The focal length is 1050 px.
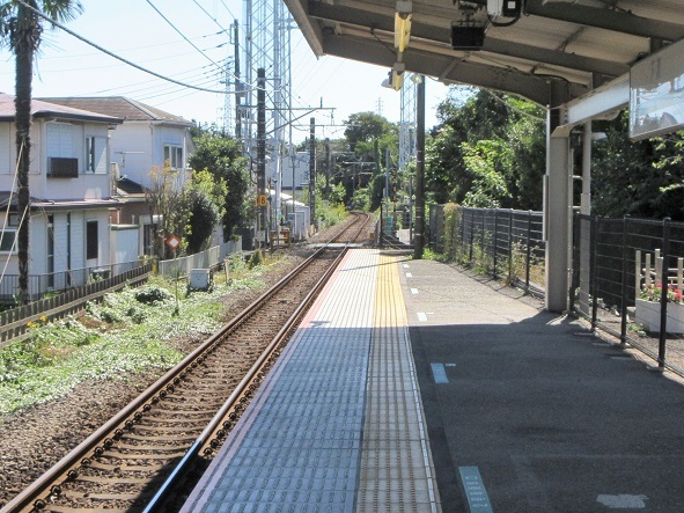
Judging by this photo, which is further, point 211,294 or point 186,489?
point 211,294

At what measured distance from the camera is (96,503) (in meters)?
8.39

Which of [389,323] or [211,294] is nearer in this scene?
[389,323]

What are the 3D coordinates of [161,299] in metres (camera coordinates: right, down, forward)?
(-4.18, 0.99, 24.18)

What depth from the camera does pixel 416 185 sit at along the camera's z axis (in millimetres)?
40306

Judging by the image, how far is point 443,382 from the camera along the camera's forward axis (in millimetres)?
12143

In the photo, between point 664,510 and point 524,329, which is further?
point 524,329

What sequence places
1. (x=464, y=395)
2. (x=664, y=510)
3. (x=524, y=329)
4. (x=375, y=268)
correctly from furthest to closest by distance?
(x=375, y=268)
(x=524, y=329)
(x=464, y=395)
(x=664, y=510)

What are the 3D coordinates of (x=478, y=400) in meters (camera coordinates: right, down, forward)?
(1.43, 1.50, 11.07)

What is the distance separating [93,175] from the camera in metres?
35.6

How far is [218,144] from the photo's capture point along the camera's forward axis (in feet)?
158

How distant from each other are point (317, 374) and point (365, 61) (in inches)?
317

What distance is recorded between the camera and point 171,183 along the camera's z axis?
39.4 meters

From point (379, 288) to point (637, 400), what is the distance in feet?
48.2

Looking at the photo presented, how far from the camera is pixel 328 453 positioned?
29.4ft

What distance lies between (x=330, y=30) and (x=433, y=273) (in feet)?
45.8

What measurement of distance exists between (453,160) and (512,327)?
119 ft

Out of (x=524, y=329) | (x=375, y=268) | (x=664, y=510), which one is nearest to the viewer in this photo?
(x=664, y=510)

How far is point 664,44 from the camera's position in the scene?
11703 mm

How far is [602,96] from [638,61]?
2.79 metres

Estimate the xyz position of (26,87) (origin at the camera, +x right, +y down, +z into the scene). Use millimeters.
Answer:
(-7837, -4188, 25579)

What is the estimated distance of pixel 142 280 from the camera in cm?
2821

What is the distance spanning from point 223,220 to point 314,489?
40960 millimetres
